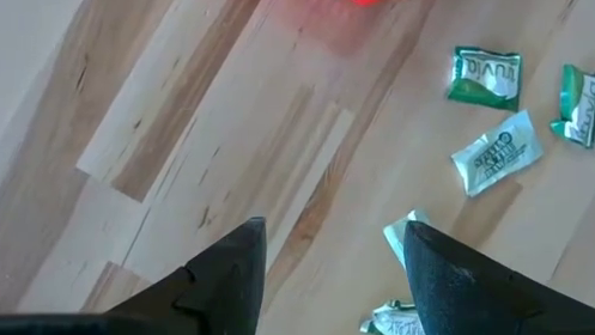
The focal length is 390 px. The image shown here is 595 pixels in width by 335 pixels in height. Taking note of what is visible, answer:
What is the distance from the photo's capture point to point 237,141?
0.240 metres

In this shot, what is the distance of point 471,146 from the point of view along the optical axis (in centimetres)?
25.4

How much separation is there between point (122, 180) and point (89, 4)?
0.106m

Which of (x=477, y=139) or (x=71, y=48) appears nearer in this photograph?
(x=71, y=48)

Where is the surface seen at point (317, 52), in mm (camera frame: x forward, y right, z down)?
(245, 13, -73)

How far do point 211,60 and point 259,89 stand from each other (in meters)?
0.034

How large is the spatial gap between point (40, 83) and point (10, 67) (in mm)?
18

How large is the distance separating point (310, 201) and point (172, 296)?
0.602ft

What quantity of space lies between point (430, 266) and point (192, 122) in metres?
0.184

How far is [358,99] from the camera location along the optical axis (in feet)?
0.812

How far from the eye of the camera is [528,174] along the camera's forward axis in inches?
10.22

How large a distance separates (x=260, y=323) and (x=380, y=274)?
8.3cm

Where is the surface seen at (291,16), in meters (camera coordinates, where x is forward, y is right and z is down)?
(0.243, -0.004, -0.094)

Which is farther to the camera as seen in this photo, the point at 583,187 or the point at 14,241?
the point at 583,187

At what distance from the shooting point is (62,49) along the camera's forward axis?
0.229 metres

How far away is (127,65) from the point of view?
0.233 metres

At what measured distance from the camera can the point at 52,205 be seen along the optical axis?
0.753ft

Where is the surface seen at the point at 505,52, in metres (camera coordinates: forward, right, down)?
(0.257, 0.140, -0.077)

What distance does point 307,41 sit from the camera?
0.244m

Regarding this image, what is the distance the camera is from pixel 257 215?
0.242m
